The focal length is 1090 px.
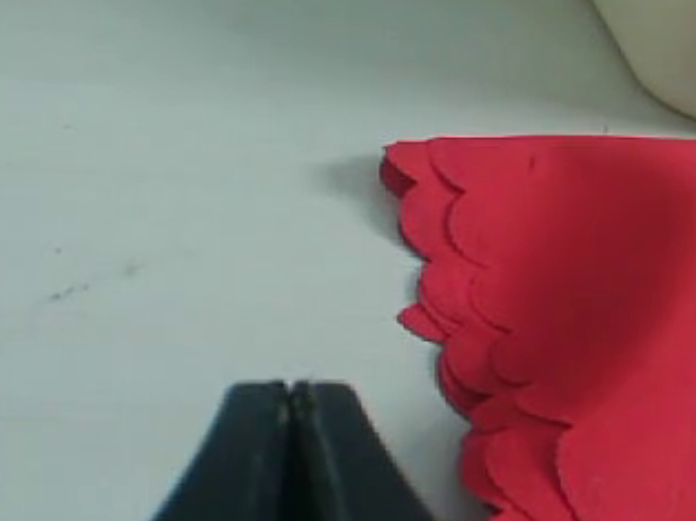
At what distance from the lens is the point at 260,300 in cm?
38.5

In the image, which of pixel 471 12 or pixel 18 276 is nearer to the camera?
pixel 18 276

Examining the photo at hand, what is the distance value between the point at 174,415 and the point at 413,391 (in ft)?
0.258

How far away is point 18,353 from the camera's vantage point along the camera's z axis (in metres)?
0.350

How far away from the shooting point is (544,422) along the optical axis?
0.352m

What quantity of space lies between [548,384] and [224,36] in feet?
0.828

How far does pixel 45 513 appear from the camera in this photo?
307mm

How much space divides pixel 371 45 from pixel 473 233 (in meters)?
0.156

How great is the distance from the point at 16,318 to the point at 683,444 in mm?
216

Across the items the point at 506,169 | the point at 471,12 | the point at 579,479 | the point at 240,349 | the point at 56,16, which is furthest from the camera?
the point at 471,12

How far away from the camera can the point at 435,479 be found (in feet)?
1.105

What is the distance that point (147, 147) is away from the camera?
445 mm

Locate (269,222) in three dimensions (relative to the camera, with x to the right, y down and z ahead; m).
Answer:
(-0.030, -0.014, 0.419)

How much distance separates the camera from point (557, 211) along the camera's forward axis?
43.0 centimetres

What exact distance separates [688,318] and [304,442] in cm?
31.1

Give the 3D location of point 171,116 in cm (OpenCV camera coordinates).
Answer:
(-7.6, -6.2, 46.5)

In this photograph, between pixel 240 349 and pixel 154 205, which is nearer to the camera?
pixel 240 349

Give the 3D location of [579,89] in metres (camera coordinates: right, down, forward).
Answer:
(0.112, -0.083, 0.530)

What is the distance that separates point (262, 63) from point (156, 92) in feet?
0.190

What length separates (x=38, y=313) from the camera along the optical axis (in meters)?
0.364

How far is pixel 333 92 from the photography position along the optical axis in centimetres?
49.9

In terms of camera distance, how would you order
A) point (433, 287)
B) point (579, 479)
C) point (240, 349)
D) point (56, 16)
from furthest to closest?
point (56, 16), point (433, 287), point (240, 349), point (579, 479)
